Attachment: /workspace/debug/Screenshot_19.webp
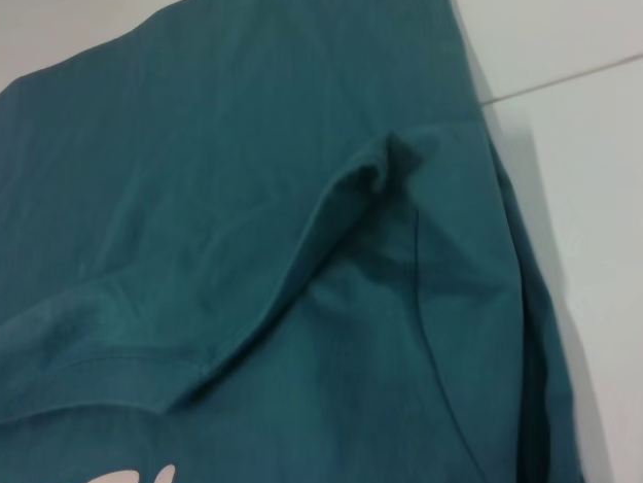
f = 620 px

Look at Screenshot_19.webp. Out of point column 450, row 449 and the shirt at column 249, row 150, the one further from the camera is the shirt at column 249, row 150.
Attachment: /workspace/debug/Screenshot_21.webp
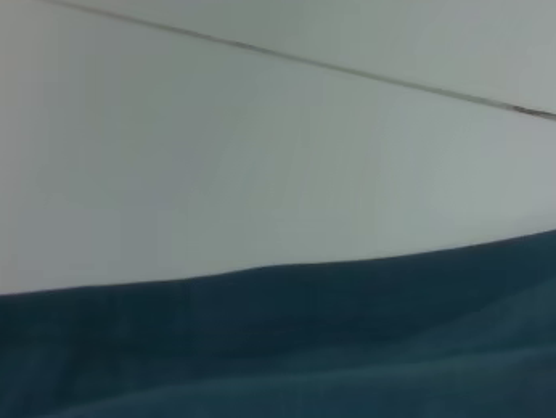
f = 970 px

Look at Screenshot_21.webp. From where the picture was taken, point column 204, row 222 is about 33.0 cm away.
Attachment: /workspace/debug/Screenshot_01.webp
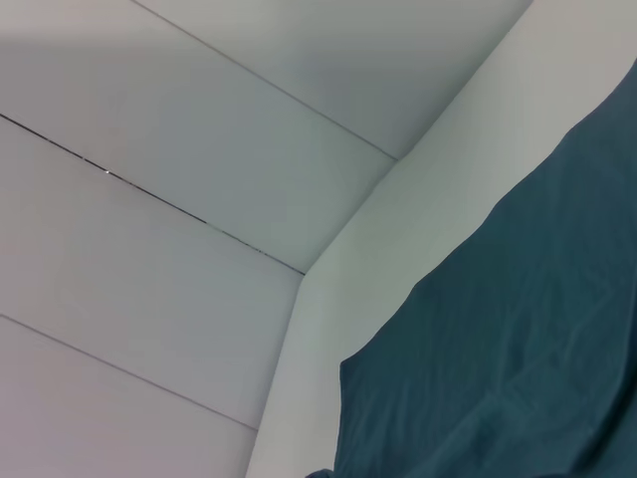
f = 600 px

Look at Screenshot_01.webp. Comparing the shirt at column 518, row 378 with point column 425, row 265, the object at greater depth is point column 425, row 265.
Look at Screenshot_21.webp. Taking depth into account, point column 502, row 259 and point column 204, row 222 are 9.9 cm apart.
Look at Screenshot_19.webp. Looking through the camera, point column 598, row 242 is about 25.8 cm away.
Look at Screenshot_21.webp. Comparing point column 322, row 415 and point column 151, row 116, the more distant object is point column 151, row 116.
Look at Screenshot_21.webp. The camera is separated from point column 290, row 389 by 28.9 cm.
